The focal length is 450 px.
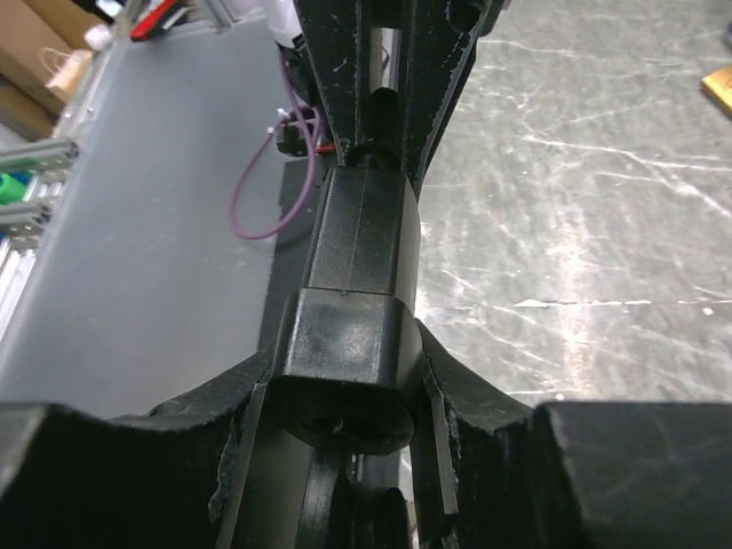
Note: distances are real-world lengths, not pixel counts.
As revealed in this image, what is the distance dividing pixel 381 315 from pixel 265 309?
0.427 m

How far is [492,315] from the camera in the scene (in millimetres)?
419

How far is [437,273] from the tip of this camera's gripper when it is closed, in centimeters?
31.1

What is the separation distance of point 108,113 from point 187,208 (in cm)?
30.4

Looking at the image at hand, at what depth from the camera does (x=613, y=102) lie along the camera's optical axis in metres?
0.482

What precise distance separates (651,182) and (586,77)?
0.157 meters

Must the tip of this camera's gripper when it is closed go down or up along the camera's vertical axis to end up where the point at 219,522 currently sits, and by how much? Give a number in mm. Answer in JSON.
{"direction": "down", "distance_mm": 20}

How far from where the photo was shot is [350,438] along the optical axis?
83 millimetres

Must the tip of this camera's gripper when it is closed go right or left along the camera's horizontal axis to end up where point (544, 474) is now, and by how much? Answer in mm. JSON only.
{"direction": "right", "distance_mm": 19}

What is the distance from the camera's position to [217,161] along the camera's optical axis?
607 mm

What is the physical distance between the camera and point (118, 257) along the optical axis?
58.1 centimetres

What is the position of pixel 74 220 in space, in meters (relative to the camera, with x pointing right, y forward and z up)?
(-0.431, 0.640, 0.075)

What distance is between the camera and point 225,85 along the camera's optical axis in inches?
26.57

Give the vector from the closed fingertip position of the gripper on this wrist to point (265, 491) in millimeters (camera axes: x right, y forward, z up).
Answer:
(-16, -62, -24)

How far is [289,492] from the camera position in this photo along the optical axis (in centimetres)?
10.9

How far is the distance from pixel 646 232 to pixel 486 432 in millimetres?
445

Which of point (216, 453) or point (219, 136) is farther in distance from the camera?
point (219, 136)

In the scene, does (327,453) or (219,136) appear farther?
(219,136)

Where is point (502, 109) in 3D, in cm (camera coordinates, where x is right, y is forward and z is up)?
(14.8, 51.8, 18.9)

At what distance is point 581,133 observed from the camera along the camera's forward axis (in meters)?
0.476

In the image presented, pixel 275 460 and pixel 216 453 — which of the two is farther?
pixel 275 460

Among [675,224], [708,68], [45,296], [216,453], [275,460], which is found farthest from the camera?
[45,296]

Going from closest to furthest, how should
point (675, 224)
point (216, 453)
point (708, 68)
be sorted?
point (216, 453), point (675, 224), point (708, 68)

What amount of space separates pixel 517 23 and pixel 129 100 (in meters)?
0.609

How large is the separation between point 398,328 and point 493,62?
0.568 meters

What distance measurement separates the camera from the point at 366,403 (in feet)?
0.241

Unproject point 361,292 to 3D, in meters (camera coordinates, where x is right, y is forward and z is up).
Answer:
(-0.002, 0.078, -0.003)
